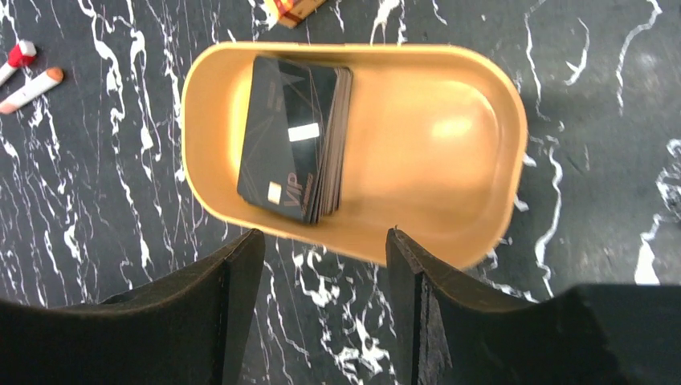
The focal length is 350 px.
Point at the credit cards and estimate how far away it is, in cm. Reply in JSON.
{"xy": [294, 136], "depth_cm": 19.6}
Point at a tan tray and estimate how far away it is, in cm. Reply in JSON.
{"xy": [473, 160], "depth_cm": 18.2}
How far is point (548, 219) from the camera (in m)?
0.175
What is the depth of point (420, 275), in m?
0.091
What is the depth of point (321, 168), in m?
0.196
